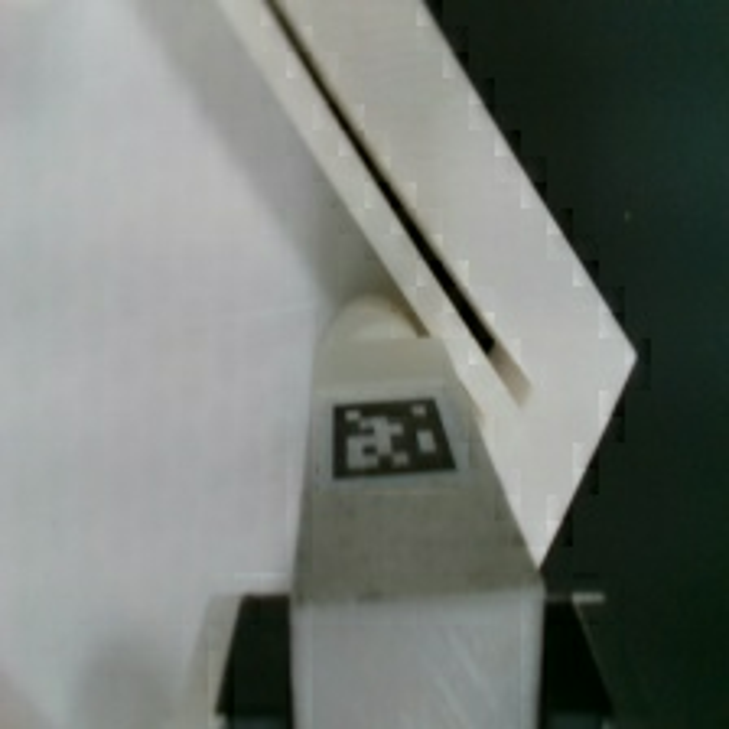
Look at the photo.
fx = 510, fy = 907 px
What's the z-distance of the point at (x=138, y=115) from the camera (centimeters)? Answer in JSON. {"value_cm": 13.4}
How far apart, point to point, are the point at (x=27, y=362) and the point at (x=138, y=115) (centimeters)? Answer in JSON. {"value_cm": 4.9}
Let me know the depth of the point at (x=11, y=310). Use centimeters. Answer in JSON. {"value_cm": 13.7}
What depth would a depth sensor at the camera report for the point at (x=626, y=50) (centimeters)? Answer in JSON. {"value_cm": 14.6}
